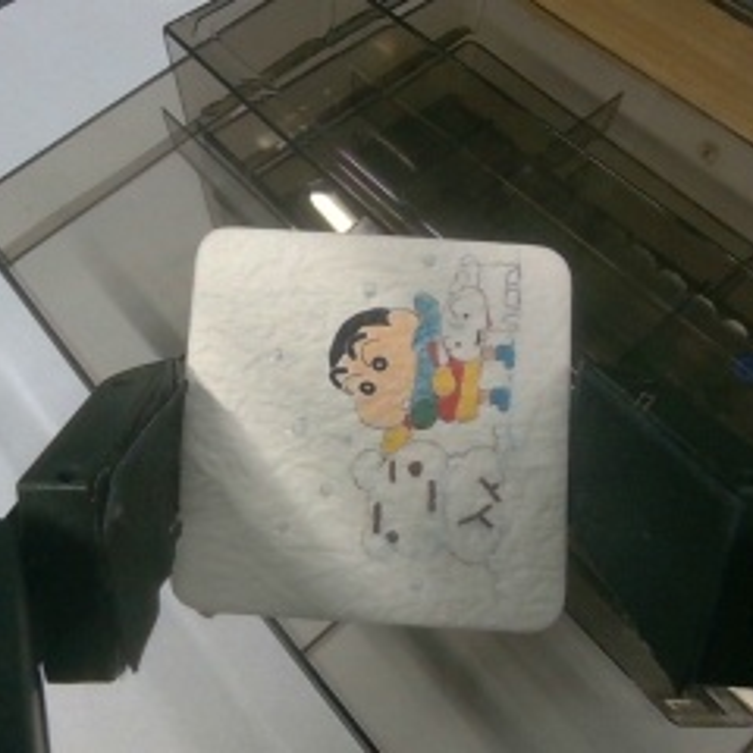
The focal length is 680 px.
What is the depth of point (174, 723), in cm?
21.1
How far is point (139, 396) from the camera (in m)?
0.08
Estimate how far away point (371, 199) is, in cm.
17.0
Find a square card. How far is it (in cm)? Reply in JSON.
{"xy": [374, 500], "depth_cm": 8.5}
